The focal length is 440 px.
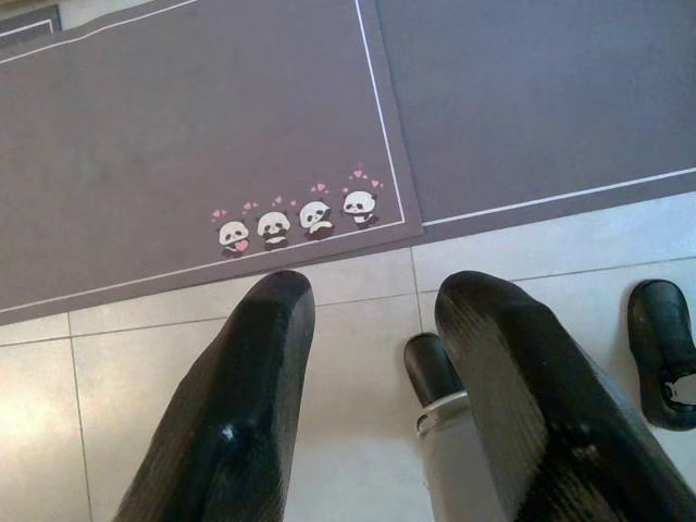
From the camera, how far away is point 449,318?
0.095 m

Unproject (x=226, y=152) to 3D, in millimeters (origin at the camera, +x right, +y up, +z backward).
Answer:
(-192, 163, -679)

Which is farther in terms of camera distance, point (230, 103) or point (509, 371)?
point (230, 103)

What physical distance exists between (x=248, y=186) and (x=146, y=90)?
237 millimetres

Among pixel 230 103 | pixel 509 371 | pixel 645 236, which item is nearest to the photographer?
pixel 509 371

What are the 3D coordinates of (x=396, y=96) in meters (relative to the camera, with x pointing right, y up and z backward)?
(0.066, 0.237, -0.640)

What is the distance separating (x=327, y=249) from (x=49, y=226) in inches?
18.92

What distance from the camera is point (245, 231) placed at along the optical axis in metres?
0.674

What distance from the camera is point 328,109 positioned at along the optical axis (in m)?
0.653

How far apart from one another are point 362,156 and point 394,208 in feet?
0.294

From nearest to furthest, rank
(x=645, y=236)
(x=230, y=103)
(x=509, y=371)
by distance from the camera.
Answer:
(x=509, y=371)
(x=645, y=236)
(x=230, y=103)

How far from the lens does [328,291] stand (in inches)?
25.96

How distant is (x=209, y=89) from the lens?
0.685m

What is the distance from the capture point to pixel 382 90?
0.642m

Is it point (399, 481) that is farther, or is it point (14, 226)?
point (14, 226)

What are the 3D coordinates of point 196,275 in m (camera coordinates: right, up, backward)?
(-0.242, -0.027, -0.689)

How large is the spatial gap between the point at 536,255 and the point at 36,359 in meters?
0.831

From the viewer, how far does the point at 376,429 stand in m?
0.650

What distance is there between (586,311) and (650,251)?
0.384 feet

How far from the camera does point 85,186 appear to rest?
0.723 m

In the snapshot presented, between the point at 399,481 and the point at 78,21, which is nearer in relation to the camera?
the point at 399,481

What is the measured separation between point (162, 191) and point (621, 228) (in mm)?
681

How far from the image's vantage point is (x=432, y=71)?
2.080 feet
